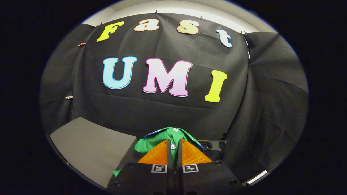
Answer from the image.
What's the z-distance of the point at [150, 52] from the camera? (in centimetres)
Approximately 63.7 cm.
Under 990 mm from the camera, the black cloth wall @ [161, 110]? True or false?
True.
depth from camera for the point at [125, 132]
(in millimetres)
Approximately 734 mm.
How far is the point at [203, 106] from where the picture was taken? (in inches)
Approximately 29.4 in.
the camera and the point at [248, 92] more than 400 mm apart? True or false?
True.
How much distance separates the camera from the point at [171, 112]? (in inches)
Approximately 29.0 in.
